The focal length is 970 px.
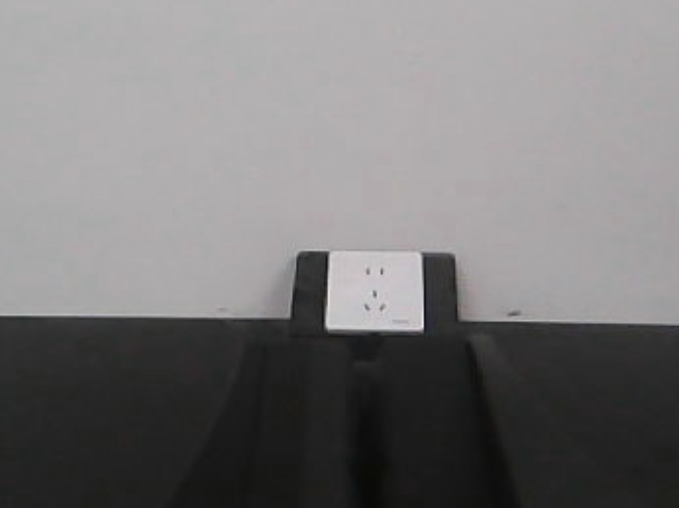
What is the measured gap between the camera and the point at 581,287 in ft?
2.974

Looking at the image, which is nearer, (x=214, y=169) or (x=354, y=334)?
(x=354, y=334)

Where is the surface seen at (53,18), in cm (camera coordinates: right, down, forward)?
(-25.4, -21.0, 85.4)

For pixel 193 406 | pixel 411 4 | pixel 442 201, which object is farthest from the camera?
pixel 442 201

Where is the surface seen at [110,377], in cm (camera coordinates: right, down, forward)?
(-18.8, 10.1, 82.4)

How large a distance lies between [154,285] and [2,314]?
14.9 cm

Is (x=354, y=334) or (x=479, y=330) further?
(x=479, y=330)

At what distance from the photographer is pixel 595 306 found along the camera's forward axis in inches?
35.91

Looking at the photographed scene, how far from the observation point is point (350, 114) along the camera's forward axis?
86.6cm

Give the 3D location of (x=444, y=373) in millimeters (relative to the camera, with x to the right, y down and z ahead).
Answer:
(12, 13, 108)

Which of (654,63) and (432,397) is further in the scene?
(654,63)

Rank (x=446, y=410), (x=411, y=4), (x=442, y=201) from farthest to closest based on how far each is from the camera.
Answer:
(x=442, y=201)
(x=411, y=4)
(x=446, y=410)

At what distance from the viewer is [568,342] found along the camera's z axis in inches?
34.48

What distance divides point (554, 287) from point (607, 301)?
51mm

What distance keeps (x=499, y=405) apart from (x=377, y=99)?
0.773 m

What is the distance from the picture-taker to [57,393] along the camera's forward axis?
800mm

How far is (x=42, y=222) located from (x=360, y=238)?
29.7 cm

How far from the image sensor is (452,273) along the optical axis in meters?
0.881

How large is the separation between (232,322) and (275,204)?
12.1 cm

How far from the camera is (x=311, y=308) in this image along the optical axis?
2.826ft

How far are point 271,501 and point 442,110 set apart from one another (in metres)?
0.791

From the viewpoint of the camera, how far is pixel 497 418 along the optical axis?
0.326ft

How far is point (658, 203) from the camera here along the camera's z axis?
2.870 feet
